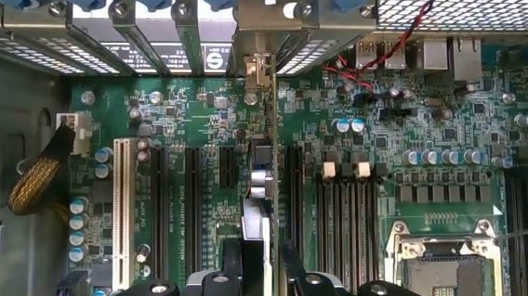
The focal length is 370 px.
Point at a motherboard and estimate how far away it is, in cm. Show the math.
Pixel: (394, 166)
Edge pixels: (69, 165), (509, 190)
Size in the image = √((509 - 69)² + (190 - 165)²) = 441 px
Actual size ≈ 27.8 cm
Distance = focal length · actual size / size in the image = 370 · 27.8 / 441 = 23.3 cm
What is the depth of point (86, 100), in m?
0.225
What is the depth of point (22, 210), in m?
0.158
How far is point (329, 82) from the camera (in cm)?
23.2
